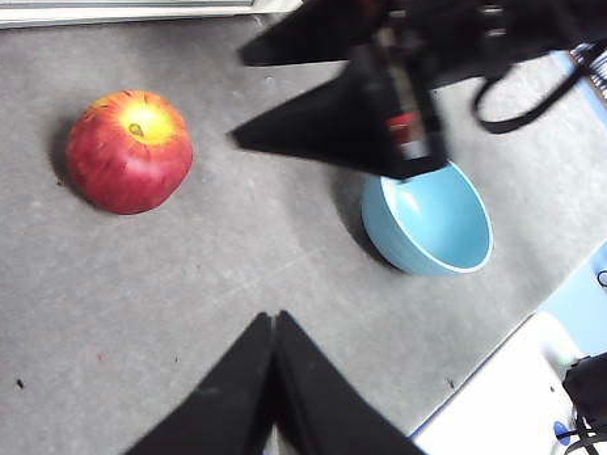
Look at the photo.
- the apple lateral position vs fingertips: 84 mm to the left
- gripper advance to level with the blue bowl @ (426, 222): 389 mm
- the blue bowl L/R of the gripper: Right
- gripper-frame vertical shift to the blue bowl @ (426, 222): 151 mm down
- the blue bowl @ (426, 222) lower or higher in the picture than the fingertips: Higher
